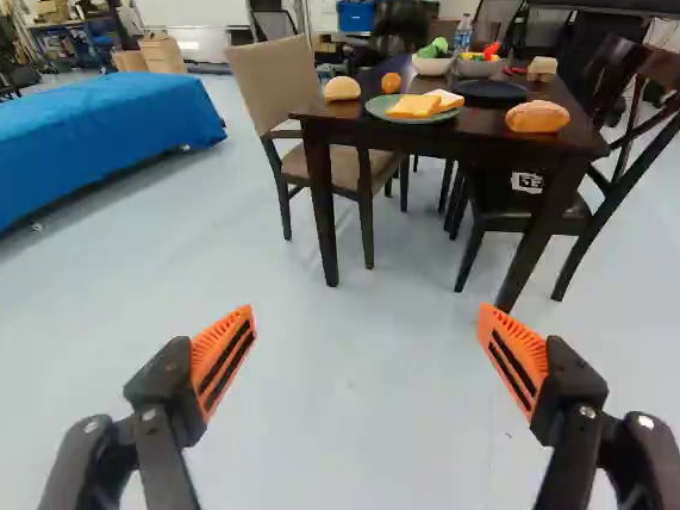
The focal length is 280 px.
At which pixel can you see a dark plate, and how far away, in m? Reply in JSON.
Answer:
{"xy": [490, 92], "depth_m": 0.861}

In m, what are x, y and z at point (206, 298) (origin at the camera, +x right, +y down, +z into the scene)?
(-0.554, 0.182, 1.240)

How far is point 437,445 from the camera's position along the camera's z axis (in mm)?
770

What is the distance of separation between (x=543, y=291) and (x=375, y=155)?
2.876ft

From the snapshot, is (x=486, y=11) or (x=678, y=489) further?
(x=486, y=11)

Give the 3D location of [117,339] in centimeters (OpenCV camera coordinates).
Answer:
(-83.0, 31.5, 112.7)

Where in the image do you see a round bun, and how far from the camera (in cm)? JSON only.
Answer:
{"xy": [342, 88], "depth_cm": 81.5}

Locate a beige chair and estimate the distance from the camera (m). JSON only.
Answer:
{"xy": [272, 84], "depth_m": 1.089}

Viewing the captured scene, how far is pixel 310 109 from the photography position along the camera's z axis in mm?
795

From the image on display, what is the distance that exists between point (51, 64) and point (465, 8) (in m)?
6.874

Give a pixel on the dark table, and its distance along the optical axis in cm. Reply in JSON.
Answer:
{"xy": [450, 137], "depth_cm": 64.6}

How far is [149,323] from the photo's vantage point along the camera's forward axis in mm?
1171

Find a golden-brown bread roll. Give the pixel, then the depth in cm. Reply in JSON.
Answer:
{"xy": [537, 117], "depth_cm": 58.2}

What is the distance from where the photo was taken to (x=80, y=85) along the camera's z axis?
202.8 cm

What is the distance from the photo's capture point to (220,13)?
162.53 inches

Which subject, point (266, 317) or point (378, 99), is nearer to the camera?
point (378, 99)

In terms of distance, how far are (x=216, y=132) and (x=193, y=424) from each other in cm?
262.9

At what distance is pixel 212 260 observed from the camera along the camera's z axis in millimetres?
1413

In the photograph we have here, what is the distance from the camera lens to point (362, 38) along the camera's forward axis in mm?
3550

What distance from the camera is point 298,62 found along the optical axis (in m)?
1.195

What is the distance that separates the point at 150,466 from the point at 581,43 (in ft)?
13.610

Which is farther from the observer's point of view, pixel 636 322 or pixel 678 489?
pixel 636 322

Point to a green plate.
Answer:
[382, 106]
